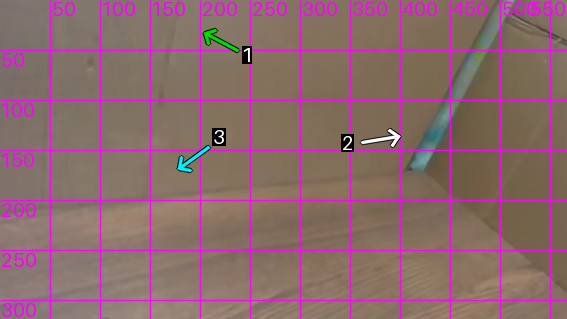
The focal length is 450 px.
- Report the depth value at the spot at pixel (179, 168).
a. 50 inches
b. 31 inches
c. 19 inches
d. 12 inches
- b. 31 inches
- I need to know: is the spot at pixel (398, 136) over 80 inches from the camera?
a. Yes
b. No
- b. No
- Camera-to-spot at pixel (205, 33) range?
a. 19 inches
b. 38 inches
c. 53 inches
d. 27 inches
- d. 27 inches
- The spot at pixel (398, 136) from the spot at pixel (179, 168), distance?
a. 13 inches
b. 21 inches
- b. 21 inches
